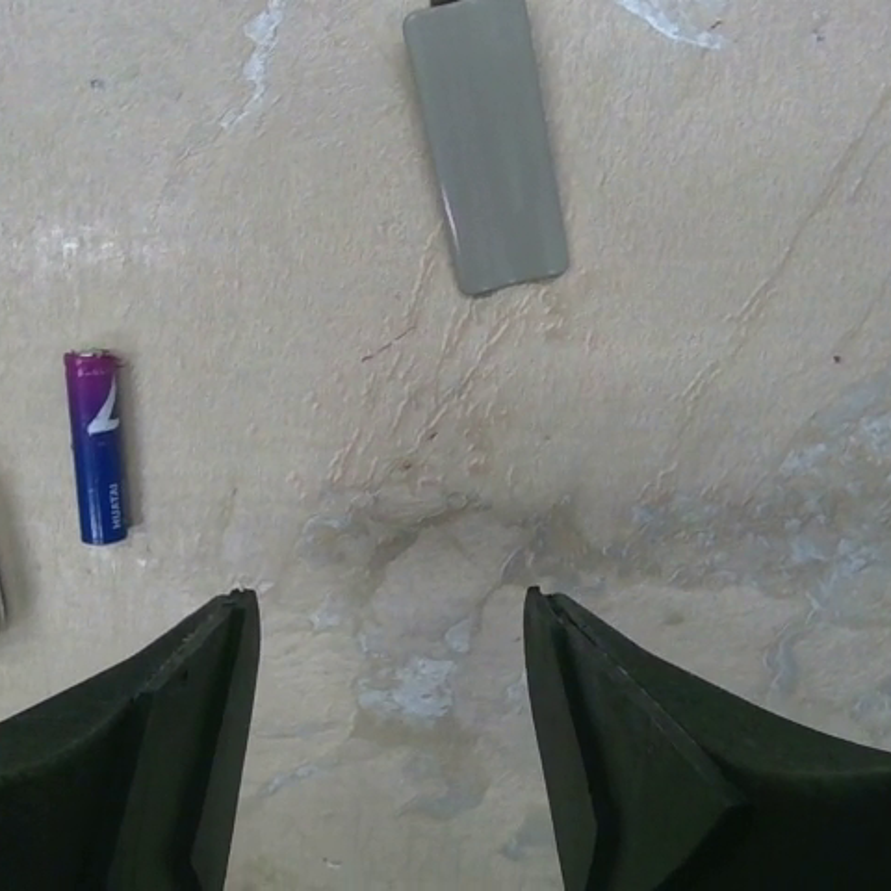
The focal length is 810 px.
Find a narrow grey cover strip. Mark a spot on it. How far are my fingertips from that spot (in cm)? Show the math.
Where the fingertips would meet: at (392, 599), depth ≈ 14.8 cm
Narrow grey cover strip: at (487, 147), depth ≈ 16.2 cm
Forward = object depth − fingertip depth = 16.2 − 14.8 = 1.4 cm
Right of the fingertips ≈ 1.9 cm
Down from the fingertips ≈ -8.8 cm
Distance = √(forward² + right² + down²) = √(1.4² + 1.9² + (-8.8)²) = 9.1 cm
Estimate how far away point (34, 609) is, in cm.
19.4
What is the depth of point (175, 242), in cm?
17.3
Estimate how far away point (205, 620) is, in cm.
12.6
